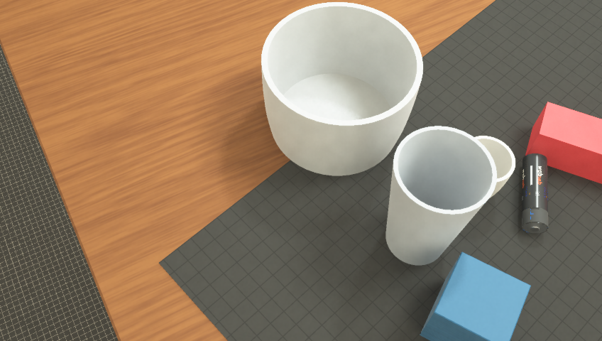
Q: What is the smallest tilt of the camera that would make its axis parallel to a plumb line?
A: 32°.
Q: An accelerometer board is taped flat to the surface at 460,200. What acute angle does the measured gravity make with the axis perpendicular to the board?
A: 84°.
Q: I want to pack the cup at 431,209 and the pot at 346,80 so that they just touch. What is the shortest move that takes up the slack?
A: 3.7 cm.
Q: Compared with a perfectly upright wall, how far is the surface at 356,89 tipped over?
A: 90°.
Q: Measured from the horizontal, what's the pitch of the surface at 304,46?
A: 87°.
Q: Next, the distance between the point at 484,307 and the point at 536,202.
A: 13.0 cm.
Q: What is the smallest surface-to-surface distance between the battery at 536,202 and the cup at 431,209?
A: 6.4 cm.
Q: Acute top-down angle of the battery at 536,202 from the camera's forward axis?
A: 8°.
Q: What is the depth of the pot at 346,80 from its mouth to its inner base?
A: 8.4 cm.
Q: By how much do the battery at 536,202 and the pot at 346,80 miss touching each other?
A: 11.1 cm.
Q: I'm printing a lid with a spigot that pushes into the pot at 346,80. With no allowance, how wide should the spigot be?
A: 12.5 cm.
